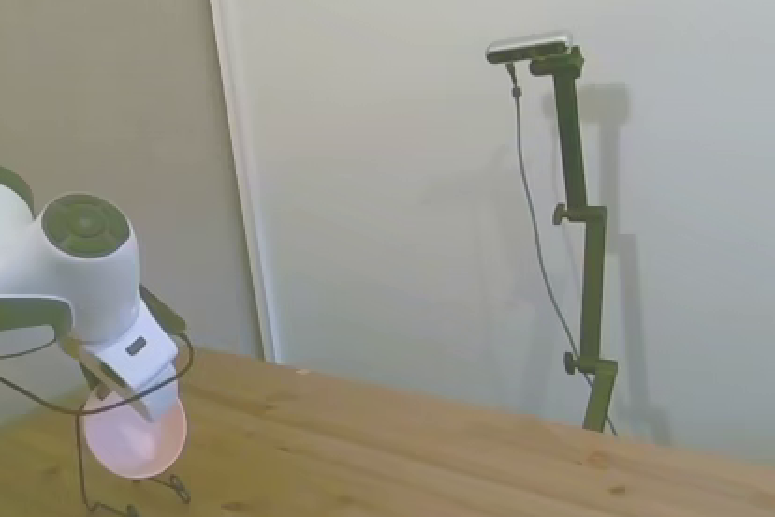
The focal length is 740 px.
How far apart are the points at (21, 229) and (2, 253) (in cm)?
5.2
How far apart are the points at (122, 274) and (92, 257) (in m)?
0.038
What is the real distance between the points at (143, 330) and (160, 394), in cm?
6.8
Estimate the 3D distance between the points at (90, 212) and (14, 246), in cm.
6.7
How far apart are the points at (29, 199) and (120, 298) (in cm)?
13.7
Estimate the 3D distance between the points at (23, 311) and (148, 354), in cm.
14.7
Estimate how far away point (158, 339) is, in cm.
72.8
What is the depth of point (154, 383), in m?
0.733
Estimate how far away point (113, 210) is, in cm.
63.1
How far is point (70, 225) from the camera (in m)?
0.603
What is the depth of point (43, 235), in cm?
59.6
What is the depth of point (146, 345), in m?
0.720
